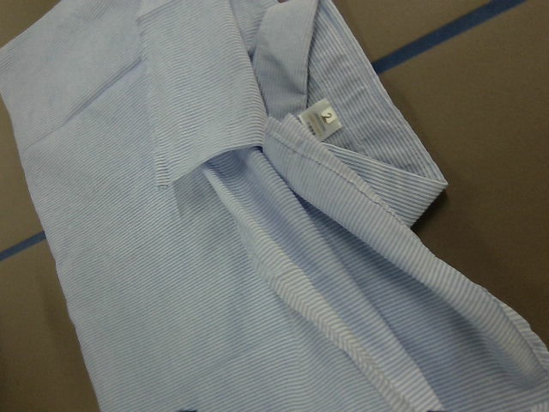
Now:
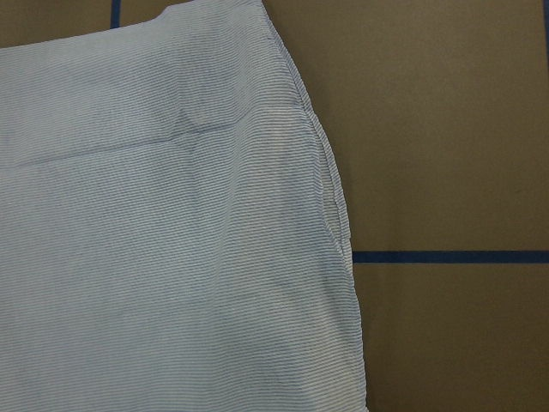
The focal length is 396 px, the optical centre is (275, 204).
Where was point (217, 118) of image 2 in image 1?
out of view
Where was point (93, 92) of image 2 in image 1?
[103, 24]
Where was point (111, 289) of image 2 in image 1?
[173, 197]
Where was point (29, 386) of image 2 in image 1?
[131, 319]
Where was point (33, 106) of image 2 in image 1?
[61, 64]
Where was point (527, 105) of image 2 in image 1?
out of view
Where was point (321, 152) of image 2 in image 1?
out of view
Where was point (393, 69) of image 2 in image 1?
out of view
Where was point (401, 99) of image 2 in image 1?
out of view
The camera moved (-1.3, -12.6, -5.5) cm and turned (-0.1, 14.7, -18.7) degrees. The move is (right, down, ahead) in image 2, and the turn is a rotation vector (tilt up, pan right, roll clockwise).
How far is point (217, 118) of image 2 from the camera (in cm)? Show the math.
Match in image 1: out of view, so can't triangulate
Depth ≈ 36.9 cm
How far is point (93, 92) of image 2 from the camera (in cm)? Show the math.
Match in image 1: (103, 24)
Lens distortion: small
Without the rotation = (103, 24) rotated by (0.1, -14.7, 18.7) degrees = (48, -72)
Parallax in y = -72 - 92 = -164 px
Pixels from centre = -72 - 204 = -276 px
Depth = (focal length * move down - pixels from centre * move ahead) / parallax = (396 * (-12.6) - (-276) * (-5.5)) / (-164) = (-4989.6 - 1518) / (-164) = -6507.6 / (-164) = 39.7 cm
